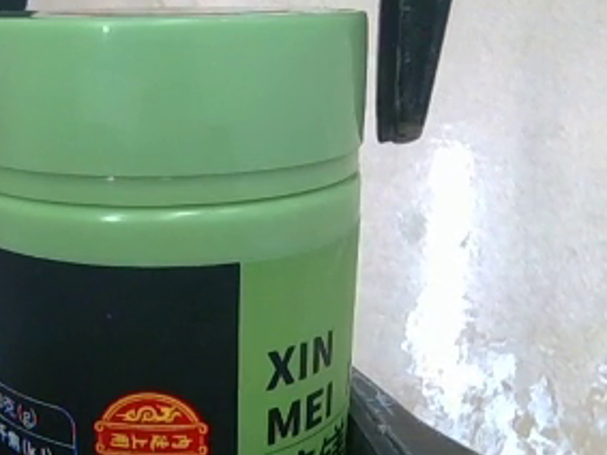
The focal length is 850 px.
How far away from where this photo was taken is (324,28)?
8.9cm

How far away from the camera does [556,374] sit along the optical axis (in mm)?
304

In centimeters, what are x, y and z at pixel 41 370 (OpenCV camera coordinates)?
(-2.9, 1.6, 9.0)

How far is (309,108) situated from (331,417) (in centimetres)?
3.9

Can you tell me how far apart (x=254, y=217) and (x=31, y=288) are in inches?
1.00

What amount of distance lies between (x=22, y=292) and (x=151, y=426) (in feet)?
0.066

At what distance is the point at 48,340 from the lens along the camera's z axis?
0.088m

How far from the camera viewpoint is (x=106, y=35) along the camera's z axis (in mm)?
80

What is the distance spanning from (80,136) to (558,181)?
0.907 feet

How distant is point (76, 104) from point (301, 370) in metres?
0.039

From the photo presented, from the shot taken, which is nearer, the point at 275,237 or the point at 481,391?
the point at 275,237

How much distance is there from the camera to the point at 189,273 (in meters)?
0.086

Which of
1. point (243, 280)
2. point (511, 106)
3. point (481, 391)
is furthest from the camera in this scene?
point (511, 106)

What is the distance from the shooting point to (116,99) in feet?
0.265

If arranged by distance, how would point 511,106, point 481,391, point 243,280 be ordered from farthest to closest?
point 511,106 → point 481,391 → point 243,280

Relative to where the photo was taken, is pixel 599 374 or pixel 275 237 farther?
pixel 599 374

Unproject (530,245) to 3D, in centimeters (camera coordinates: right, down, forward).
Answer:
(8.1, 0.7, 32.2)

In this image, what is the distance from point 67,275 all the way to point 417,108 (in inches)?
1.92

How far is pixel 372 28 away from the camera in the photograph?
357 mm

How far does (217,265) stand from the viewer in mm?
86

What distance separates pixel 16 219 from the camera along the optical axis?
0.286ft

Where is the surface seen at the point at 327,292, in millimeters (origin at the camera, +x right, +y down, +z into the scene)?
(2, 7, 97)

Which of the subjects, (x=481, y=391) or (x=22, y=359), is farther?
(x=481, y=391)
